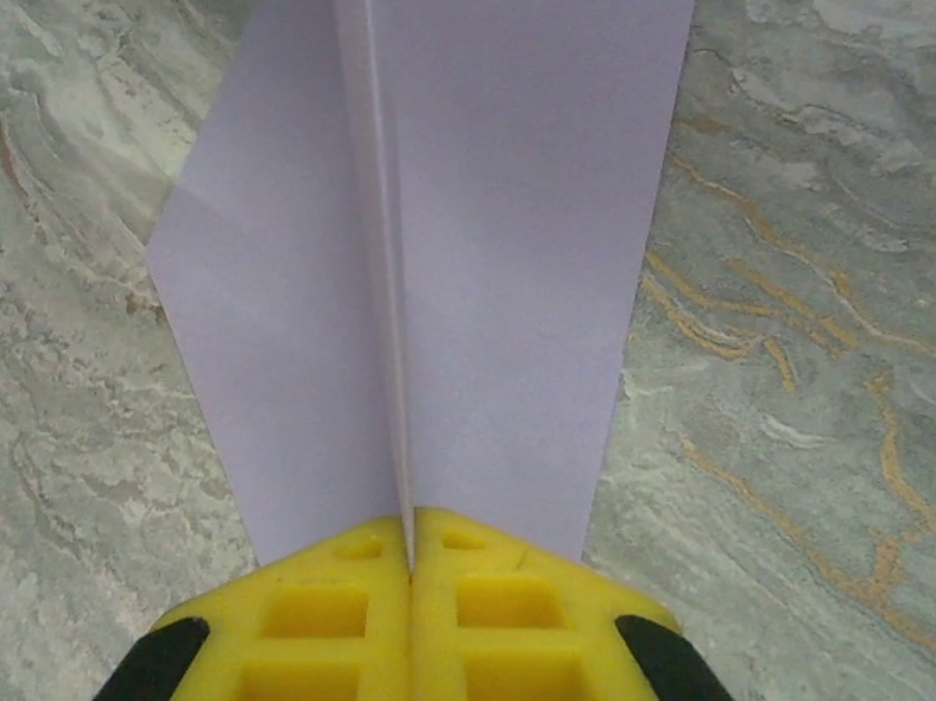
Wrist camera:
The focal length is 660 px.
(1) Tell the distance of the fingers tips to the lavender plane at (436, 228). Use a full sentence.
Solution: The distance separating the lavender plane at (436, 228) from the fingertips is 57 mm.
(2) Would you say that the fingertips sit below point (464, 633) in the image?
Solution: No.
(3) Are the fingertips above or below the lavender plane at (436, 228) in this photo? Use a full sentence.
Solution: The fingertips appear below the lavender plane at (436, 228) in the photo.
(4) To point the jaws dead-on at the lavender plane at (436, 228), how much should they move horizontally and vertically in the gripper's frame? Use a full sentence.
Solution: The alignment correction needed for the lavender plane at (436, 228) in the gripper's own frame is 5 mm right and 30 mm up.
